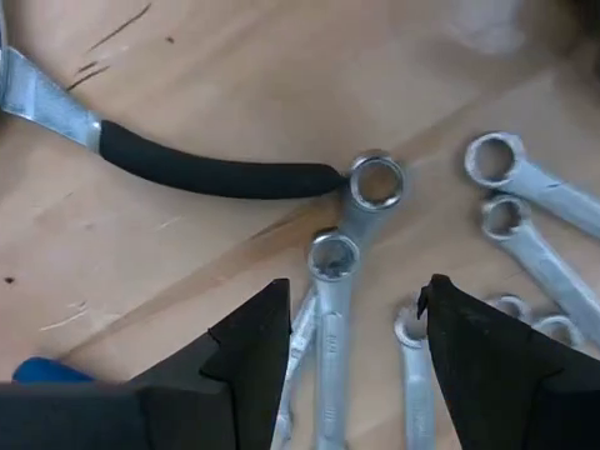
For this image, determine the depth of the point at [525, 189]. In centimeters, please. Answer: around 12.9 cm
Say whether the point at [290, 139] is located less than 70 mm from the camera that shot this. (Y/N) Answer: N
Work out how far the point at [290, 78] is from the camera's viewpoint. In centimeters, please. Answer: around 12.5 cm
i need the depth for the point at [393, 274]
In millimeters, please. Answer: around 139 mm
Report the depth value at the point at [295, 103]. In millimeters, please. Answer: around 127 mm
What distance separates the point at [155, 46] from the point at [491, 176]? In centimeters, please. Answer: around 11.3 cm
